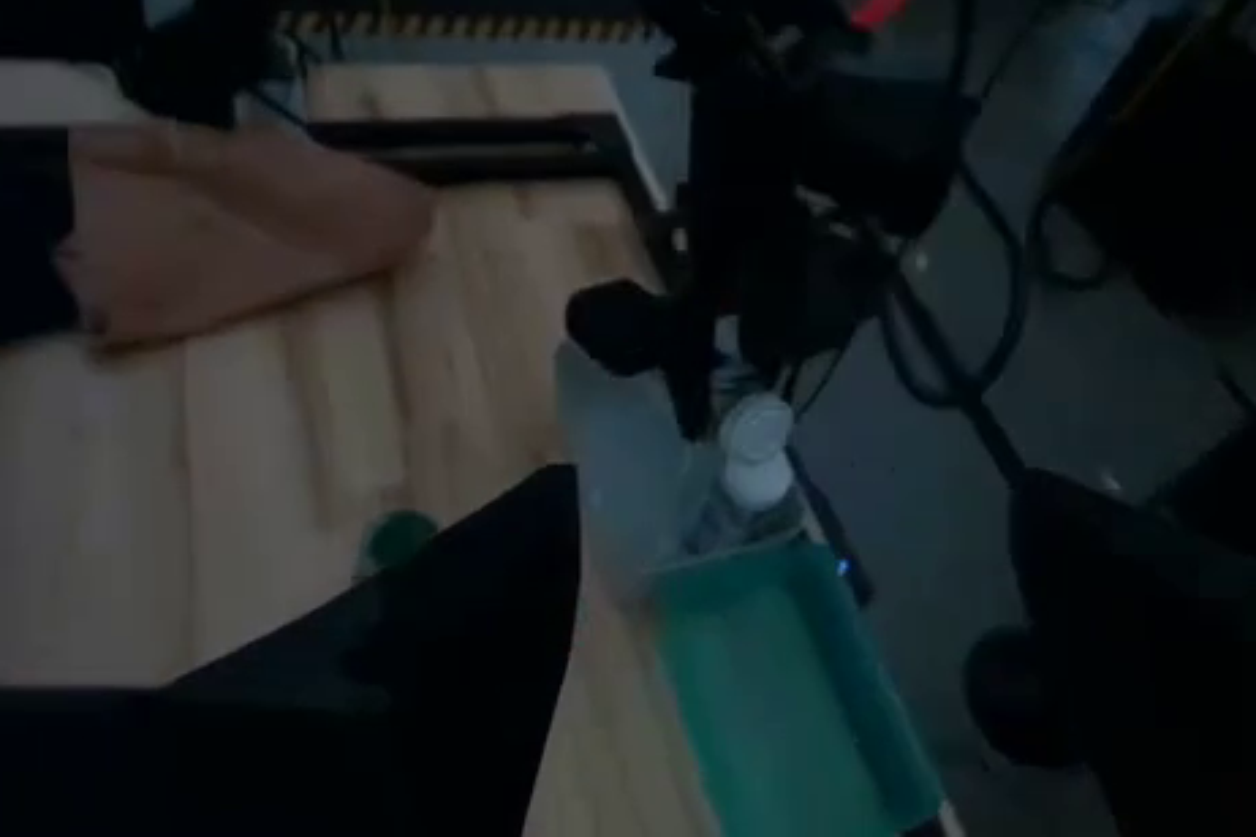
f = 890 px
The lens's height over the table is 58.7cm.
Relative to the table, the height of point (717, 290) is 25.6cm.
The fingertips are 49.7cm off the table.
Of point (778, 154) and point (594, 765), point (594, 765) is lower.
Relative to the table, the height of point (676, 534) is 1.8cm.
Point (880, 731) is 3.3cm above the table.
